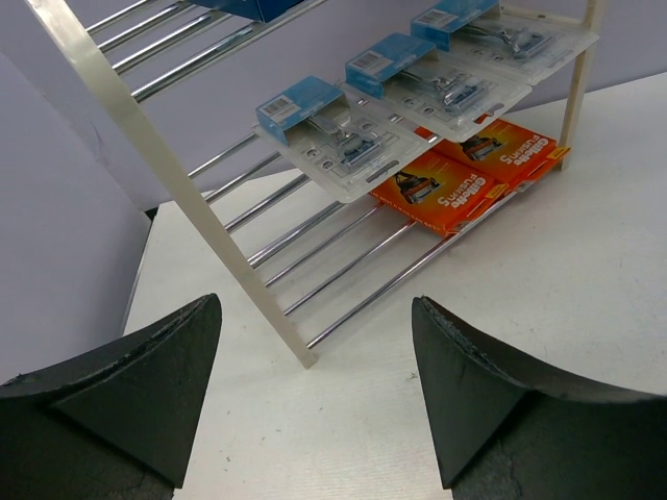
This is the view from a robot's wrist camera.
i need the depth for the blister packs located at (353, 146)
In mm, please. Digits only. 387
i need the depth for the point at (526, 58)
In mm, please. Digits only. 413
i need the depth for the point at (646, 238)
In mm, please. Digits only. 470
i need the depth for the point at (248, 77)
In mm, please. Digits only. 608
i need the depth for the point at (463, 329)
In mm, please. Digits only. 106
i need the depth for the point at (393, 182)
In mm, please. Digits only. 559
